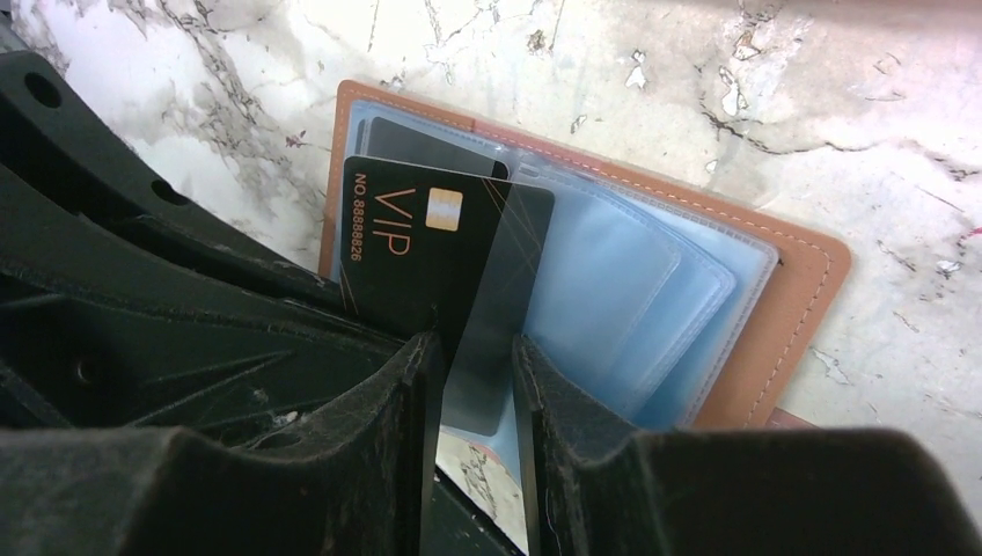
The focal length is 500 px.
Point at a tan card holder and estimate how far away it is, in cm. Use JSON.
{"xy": [813, 266], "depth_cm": 10.6}
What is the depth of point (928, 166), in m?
0.09
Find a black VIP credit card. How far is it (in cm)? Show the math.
Pixel: (445, 228)
Edge pixels: (341, 246), (534, 280)
Apparent size = √((534 - 341)² + (280 - 246)²) = 196 px
Physical size ≈ 5.4 cm
Distance from the camera = focal length · physical size / apparent size = 500 · 5.4 / 196 = 13.8 cm
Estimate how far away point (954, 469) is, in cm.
9.9
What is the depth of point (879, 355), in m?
0.10
